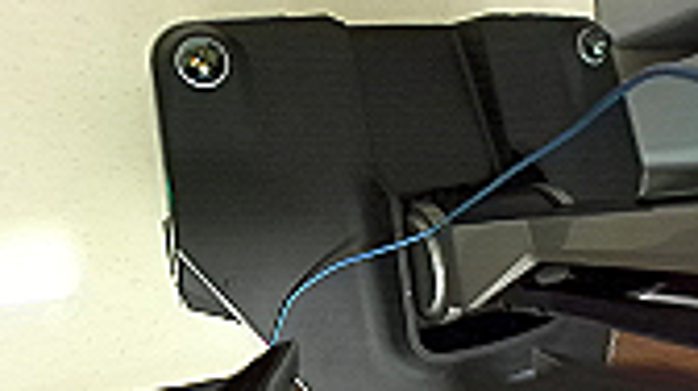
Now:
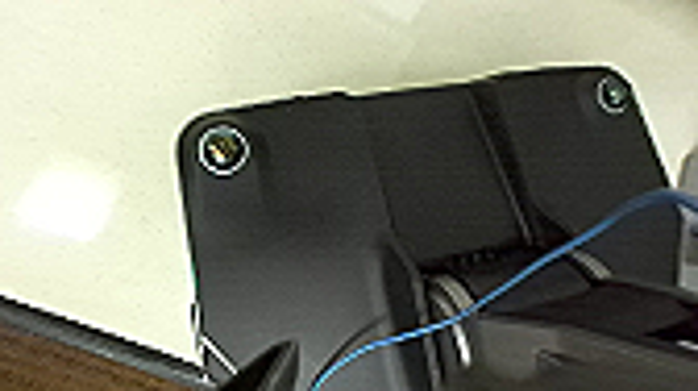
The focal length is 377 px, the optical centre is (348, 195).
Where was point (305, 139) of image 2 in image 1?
[290, 60]
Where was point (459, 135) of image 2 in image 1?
[443, 75]
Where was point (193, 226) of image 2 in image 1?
[168, 140]
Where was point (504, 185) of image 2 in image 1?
[483, 127]
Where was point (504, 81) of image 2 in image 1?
[489, 22]
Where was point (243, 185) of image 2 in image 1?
[223, 100]
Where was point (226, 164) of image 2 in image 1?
[205, 77]
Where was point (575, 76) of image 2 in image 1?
[557, 25]
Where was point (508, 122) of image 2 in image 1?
[493, 64]
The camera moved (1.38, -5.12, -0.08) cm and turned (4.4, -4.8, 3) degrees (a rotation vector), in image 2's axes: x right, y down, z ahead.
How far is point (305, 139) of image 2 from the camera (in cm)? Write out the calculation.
In image 1: (290, 60)
Lens distortion: small
Corrected for the turn = (290, 60) rotated by (-4.4, 4.8, -3) degrees = (317, 95)
Parallax in y = 95 - 139 = -44 px
Pixels from centre = 95 - 195 = -100 px
Depth = (focal length * move down - pixels from centre * move ahead) / parallax = (377 * (-5.12) - (-100) * (-0.08)) / (-44) = (-1930.24 - 8) / (-44) = -1938.24 / (-44) = 44.1 cm
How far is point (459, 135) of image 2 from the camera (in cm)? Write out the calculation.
In image 1: (443, 75)
Lens distortion: small
Corrected for the turn = (443, 75) rotated by (-4.4, 4.8, -3) degrees = (469, 98)
Parallax in y = 98 - 135 = -37 px
Pixels from centre = 98 - 195 = -97 px
Depth = (focal length * move down - pixels from centre * move ahead) / parallax = (377 * (-5.12) - (-97) * (-0.08)) / (-37) = (-1930.24 - 7.76) / (-37) = -1938 / (-37) = 52.4 cm
